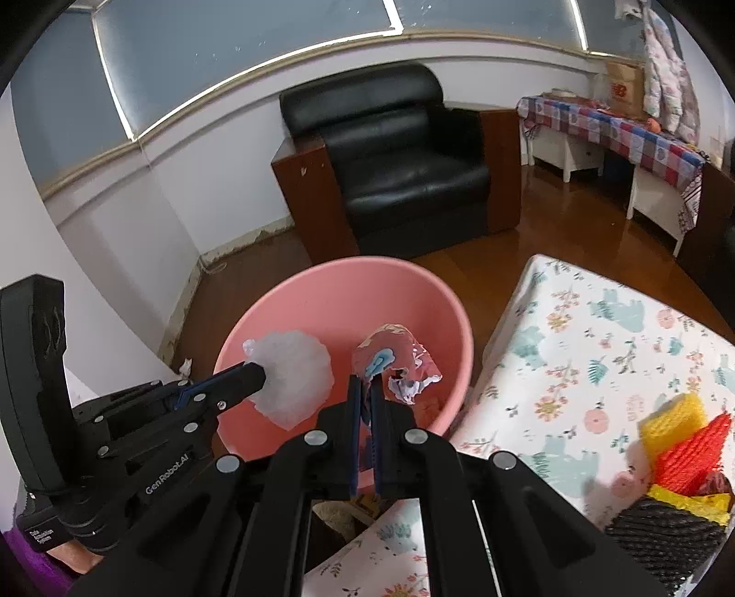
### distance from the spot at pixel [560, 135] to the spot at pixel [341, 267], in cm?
180.9 centimetres

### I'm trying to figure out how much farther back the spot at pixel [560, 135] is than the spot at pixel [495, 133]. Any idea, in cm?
38.0 centimetres

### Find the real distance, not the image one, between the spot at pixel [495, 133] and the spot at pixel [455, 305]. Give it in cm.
93.0 centimetres

